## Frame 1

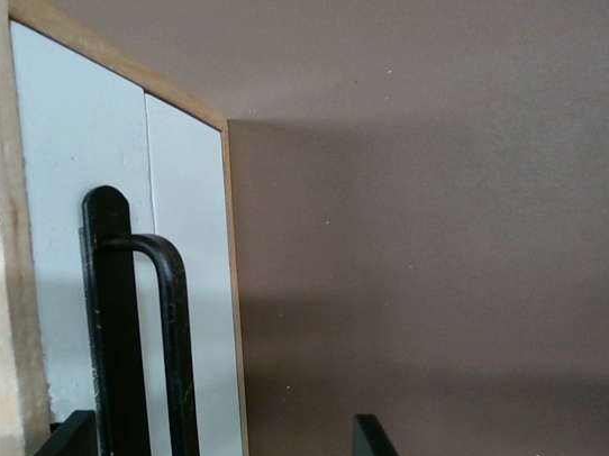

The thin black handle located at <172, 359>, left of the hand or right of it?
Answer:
Relative to the end effector, the thin black handle located at <172, 359> falls on the left.
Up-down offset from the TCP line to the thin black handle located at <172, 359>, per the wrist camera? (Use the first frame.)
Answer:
In the gripper frame, the vertical correction needed to align with the thin black handle located at <172, 359> is 1.1 inches up.
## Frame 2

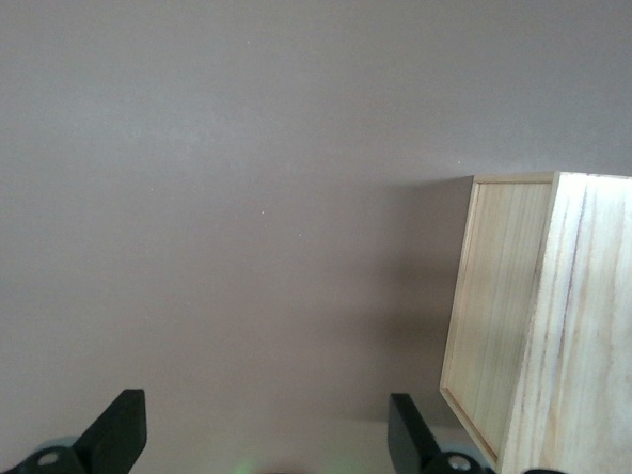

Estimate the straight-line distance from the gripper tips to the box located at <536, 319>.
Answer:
Measured at the fingertips, my distance to the box located at <536, 319> is 14.9 inches.
